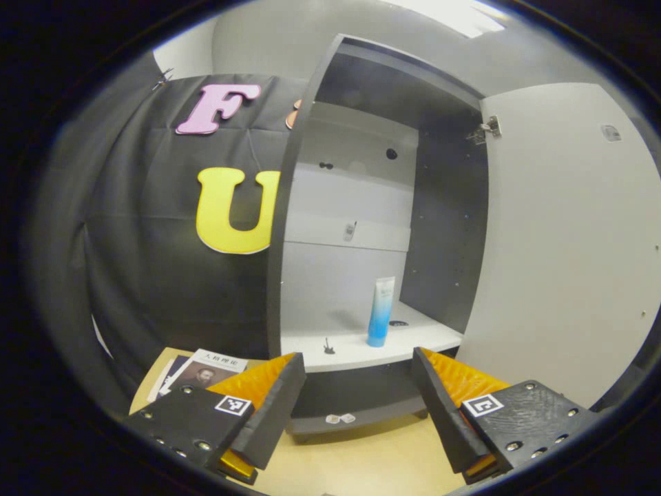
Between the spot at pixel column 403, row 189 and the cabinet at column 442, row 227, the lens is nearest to the cabinet at column 442, row 227.
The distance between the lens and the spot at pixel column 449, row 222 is 453 mm.
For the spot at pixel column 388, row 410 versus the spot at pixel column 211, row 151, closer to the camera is the spot at pixel column 388, row 410.
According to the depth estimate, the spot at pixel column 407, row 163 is 584 mm from the camera.
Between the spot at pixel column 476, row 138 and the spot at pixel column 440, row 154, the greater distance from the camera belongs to the spot at pixel column 440, row 154.
